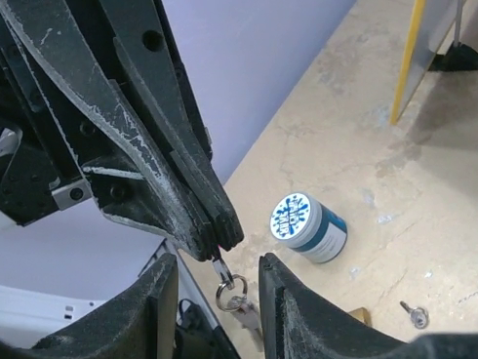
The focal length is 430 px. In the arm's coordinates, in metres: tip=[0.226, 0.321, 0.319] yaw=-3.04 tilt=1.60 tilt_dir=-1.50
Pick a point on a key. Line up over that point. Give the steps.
Key: at (419, 318)
Where the gripper would land: (217, 260)
Error right in the picture ~ -0.047 m (measured in the arm's xy plane; from this camera angle, the point appears right of the landing spot)
Error up in the picture ~ 0.101 m (measured in the arm's xy plane; from this camera angle, the point appears below the landing spot)
Picture right, in the arm's axes = (cos(yaw), sin(yaw)) = (cos(-3.04), sin(-3.04)) = (-0.995, -0.101)
Picture up, in the arm's axes = (-sin(yaw), cos(yaw)) = (0.101, -0.995)
Move = error right * picture right + error up * picture up = -0.047 * (-0.995, -0.101) + 0.101 * (0.101, -0.995) = (0.057, -0.096) m
Goal = tip + move = (0.226, 0.321) + (0.057, -0.096) = (0.283, 0.225) m
Length of the move = sqrt(0.057**2 + (-0.096)**2) = 0.112 m
Lined up before moving (within 0.02 m)? 0.112 >= 0.02, so no
